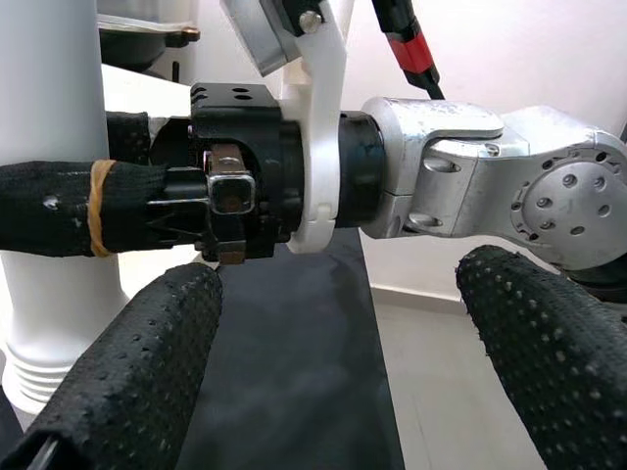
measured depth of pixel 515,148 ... 0.140 metres
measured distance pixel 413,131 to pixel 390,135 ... 0.008 metres
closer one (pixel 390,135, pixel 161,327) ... Pixel 161,327
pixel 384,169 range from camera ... 0.135 metres
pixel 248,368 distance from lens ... 0.232 metres
